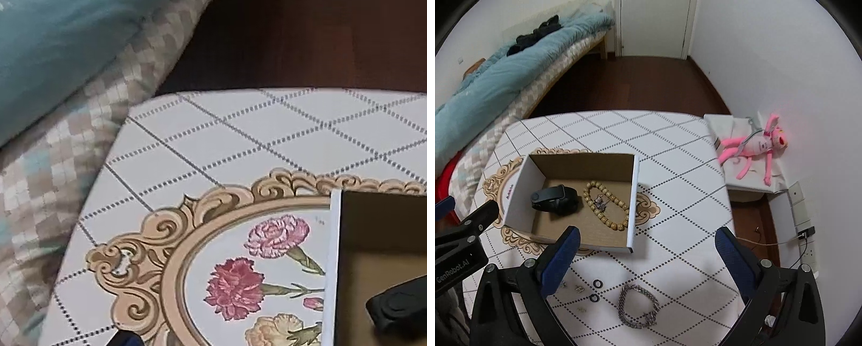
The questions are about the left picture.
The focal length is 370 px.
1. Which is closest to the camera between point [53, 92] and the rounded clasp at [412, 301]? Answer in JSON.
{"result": "rounded clasp at [412, 301]"}
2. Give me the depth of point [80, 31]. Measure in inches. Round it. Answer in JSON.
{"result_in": 16}
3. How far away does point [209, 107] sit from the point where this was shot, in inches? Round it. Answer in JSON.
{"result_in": 16}
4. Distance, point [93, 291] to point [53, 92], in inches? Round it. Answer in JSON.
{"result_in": 10}
